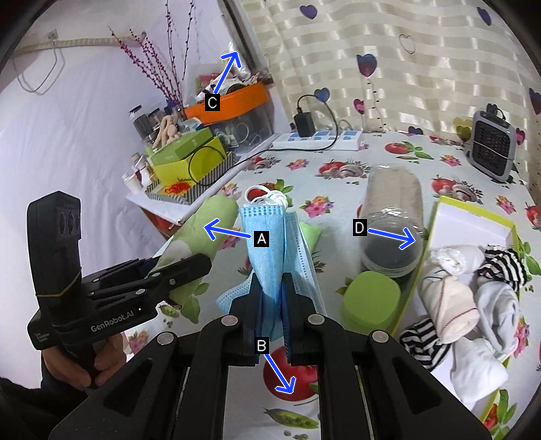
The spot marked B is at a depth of 164 millimetres.
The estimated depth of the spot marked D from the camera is 177 millimetres.
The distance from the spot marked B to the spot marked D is 199 millimetres.
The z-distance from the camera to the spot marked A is 179 millimetres.
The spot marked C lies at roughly 525 millimetres from the camera.
